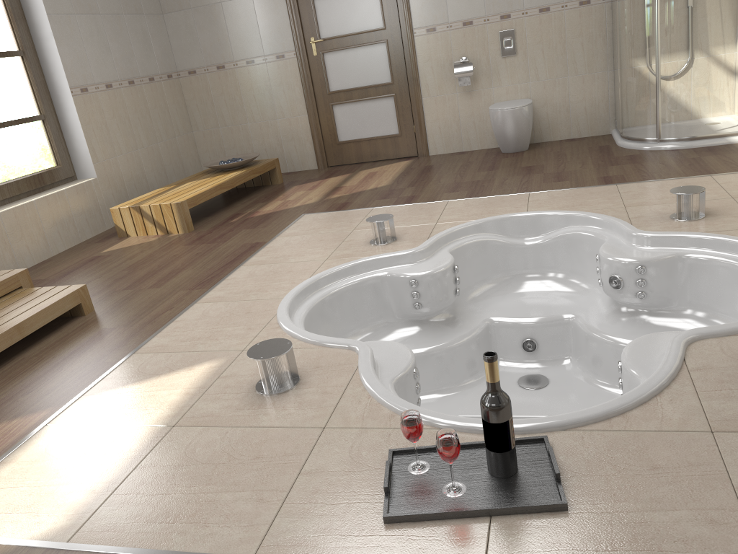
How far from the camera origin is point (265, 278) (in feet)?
10.5

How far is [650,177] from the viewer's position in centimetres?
379

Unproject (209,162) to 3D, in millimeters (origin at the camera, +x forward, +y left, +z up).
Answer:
(5522, 1379, 987)

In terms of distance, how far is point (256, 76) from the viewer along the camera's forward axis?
585cm

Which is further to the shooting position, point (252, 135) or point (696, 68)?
point (252, 135)

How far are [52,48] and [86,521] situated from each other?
4052mm

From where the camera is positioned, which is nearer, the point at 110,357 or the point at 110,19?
the point at 110,357

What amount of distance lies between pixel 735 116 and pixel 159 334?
386 cm

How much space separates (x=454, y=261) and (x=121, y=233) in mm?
2658

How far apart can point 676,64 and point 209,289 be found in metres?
3.34

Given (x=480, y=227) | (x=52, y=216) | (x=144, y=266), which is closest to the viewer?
(x=480, y=227)

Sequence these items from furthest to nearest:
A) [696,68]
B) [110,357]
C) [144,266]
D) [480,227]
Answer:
1. [696,68]
2. [144,266]
3. [480,227]
4. [110,357]

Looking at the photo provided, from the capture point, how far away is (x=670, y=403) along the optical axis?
5.47 ft

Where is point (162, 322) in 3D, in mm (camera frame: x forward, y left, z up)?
(2856, 923, -201)

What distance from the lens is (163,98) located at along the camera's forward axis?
5.78 metres

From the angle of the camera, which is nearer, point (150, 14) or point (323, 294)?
point (323, 294)

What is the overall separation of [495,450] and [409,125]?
4553 mm

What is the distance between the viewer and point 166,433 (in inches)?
76.6

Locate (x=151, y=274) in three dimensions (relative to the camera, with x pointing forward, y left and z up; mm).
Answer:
(3601, 1224, 14)

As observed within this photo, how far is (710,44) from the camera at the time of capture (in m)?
4.10

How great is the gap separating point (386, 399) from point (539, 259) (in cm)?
186

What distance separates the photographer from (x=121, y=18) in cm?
529

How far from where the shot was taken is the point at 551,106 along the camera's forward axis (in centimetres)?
530
